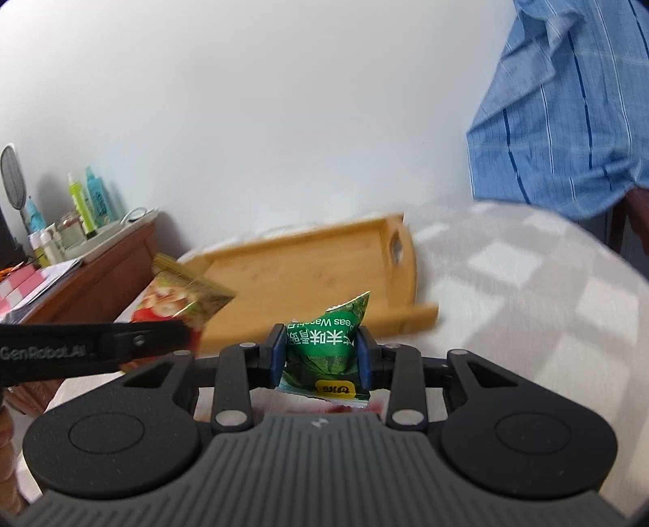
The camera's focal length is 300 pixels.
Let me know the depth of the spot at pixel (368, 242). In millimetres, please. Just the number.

438

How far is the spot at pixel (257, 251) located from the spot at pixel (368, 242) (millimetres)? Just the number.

192

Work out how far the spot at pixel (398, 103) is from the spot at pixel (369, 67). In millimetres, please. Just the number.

102

